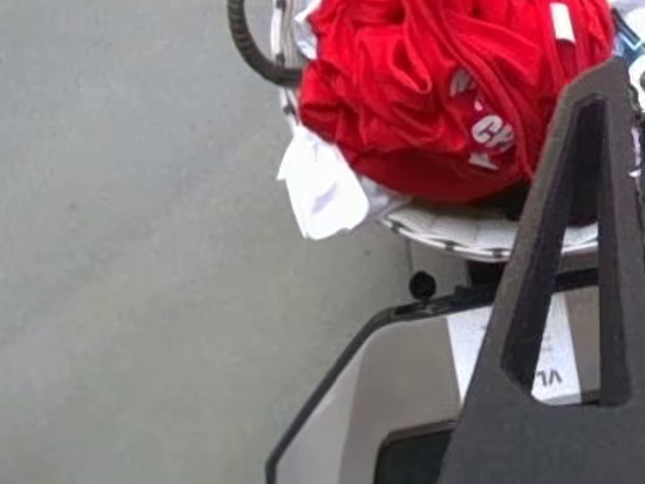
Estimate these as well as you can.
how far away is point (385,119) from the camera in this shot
Roughly 28.9 inches from the viewpoint.
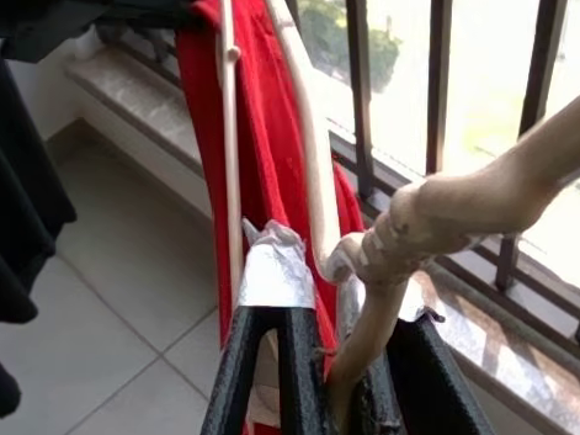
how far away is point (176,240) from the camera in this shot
Roughly 67.3 inches from the viewpoint.
